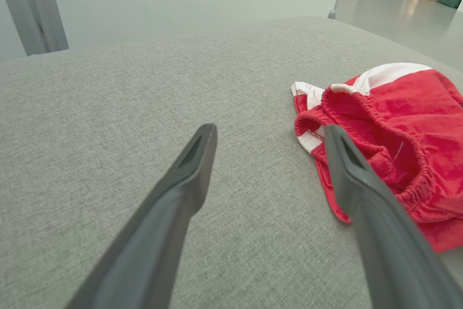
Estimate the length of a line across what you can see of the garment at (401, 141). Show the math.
Actual size ≈ 15.4 cm
Edges: (375, 67), (442, 252)
Apparent size = √((442 - 375)² + (252 - 67)²) = 197 px
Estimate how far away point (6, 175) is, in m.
0.16
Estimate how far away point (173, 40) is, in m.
0.37
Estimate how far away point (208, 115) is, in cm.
23.0
